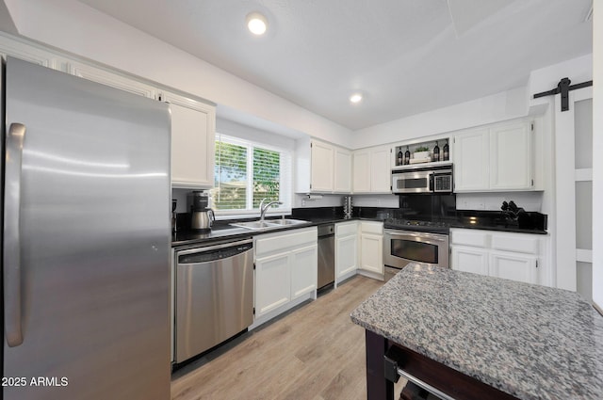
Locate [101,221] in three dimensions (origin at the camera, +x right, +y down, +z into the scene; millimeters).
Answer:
(-996, 108, 1045)

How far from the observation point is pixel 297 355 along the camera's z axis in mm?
1744

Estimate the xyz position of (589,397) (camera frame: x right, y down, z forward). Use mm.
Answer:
(555, 381, 405)

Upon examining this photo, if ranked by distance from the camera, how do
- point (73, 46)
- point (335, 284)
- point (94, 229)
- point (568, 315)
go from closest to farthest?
point (568, 315), point (94, 229), point (73, 46), point (335, 284)

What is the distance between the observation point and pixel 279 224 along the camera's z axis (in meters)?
2.82

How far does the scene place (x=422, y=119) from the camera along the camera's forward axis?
3102mm

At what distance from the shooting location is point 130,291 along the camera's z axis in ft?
3.71

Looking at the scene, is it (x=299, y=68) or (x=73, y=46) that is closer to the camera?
(x=73, y=46)

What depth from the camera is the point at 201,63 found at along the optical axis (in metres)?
1.91

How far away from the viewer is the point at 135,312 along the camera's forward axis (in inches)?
45.2

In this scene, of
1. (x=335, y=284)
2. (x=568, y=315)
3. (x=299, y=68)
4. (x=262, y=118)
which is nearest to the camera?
(x=568, y=315)

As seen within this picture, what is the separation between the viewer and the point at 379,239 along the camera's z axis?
3225 mm

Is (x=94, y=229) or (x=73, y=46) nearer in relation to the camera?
(x=94, y=229)

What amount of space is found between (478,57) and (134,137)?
2782 millimetres

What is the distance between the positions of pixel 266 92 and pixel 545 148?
3074 millimetres

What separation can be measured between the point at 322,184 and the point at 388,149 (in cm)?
127

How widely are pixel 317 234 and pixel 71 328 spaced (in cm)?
219

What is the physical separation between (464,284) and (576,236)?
1999 millimetres

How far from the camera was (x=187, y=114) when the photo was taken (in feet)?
6.02

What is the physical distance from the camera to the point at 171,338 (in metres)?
1.38

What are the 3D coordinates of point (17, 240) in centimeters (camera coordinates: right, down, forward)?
(-117, 17, 86)

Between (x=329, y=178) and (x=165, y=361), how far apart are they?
279cm

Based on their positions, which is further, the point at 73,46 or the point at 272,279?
the point at 272,279
